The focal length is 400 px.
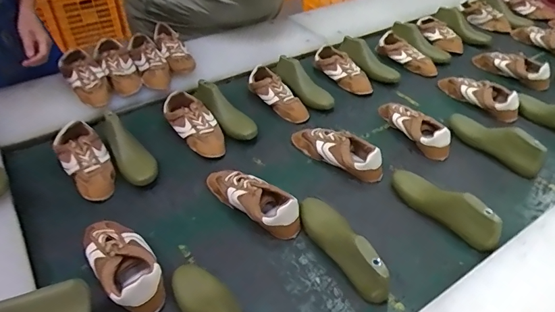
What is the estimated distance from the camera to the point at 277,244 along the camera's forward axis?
0.80 metres

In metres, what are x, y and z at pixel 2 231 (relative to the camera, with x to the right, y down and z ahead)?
(-0.493, 0.135, 0.712)

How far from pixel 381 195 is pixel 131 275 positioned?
1.806ft

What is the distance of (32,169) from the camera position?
3.009 ft

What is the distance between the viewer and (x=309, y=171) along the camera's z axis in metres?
0.97

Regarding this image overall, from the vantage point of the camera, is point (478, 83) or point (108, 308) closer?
point (108, 308)

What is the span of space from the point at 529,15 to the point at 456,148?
3.499 ft

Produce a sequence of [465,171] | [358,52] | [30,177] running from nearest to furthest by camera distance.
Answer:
1. [30,177]
2. [465,171]
3. [358,52]

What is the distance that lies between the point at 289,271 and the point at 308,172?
0.947 ft

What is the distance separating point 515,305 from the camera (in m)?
0.64

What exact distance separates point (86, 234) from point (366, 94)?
851 mm

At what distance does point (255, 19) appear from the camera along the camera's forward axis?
1366 millimetres

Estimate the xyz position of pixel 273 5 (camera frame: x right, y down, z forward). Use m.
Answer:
(-0.013, -0.529, 1.394)

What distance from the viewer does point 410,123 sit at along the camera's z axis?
1039 millimetres

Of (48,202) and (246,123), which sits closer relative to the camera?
(48,202)

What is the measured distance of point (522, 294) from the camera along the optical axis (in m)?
0.65

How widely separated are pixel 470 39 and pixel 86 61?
1.25 m

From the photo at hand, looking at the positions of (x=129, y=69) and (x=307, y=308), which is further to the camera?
(x=129, y=69)

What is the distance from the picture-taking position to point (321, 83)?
1.21m

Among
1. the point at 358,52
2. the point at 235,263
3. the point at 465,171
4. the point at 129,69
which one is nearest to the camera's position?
the point at 235,263

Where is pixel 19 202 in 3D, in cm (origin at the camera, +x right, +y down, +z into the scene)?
(-53.6, 9.6, 82.8)

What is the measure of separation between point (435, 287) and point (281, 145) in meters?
0.50

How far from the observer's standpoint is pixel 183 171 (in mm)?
934
